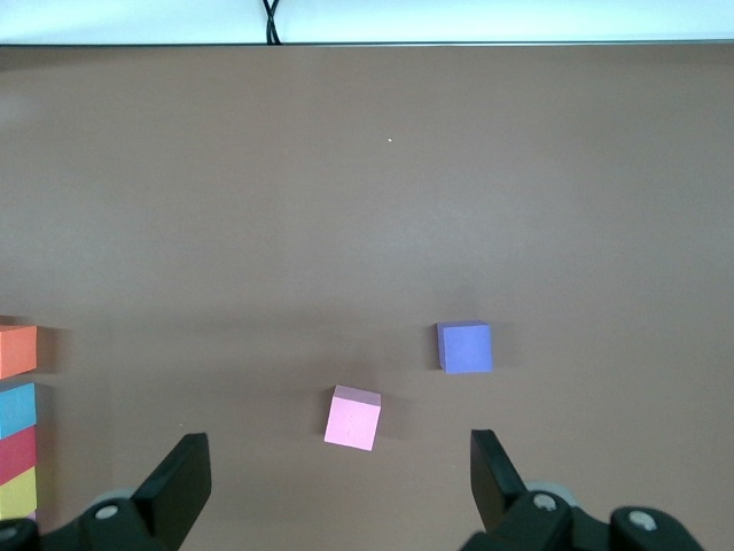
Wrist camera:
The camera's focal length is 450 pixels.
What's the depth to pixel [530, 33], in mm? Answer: 613 mm
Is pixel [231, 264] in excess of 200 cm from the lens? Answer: no
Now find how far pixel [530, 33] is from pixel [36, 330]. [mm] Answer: 814 mm
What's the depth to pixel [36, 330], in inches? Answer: 24.7 in
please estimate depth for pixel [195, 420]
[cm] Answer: 62.8 cm
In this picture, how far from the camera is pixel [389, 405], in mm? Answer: 627 mm
